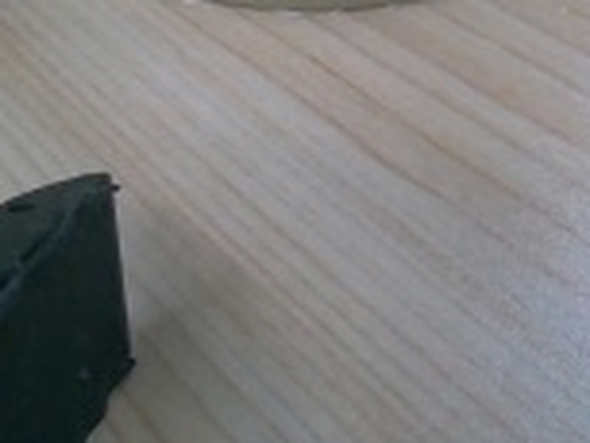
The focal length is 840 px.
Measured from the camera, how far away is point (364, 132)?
0.370 feet

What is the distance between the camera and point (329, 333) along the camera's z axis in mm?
102

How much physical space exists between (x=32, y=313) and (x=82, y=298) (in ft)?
0.033

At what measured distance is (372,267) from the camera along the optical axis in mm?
105

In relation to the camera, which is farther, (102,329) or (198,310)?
(198,310)

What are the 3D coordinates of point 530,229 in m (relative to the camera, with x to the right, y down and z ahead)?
(0.030, 0.001, 0.104)

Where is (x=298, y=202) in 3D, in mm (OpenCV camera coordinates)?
(1, -3, 110)

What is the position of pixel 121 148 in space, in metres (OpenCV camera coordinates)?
(-0.023, -0.010, 0.116)

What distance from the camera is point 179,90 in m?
0.119

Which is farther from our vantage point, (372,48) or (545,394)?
(372,48)

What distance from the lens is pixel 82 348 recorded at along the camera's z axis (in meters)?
0.081

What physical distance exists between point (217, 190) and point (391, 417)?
3.7 centimetres

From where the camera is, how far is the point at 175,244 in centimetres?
10.9

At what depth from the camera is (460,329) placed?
0.100m

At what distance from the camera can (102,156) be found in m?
0.116

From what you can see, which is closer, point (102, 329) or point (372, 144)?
point (102, 329)

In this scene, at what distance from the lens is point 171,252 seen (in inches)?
4.28

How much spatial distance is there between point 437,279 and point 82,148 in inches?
2.00

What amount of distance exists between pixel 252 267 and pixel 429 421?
29 mm

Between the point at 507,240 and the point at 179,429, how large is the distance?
0.148 ft
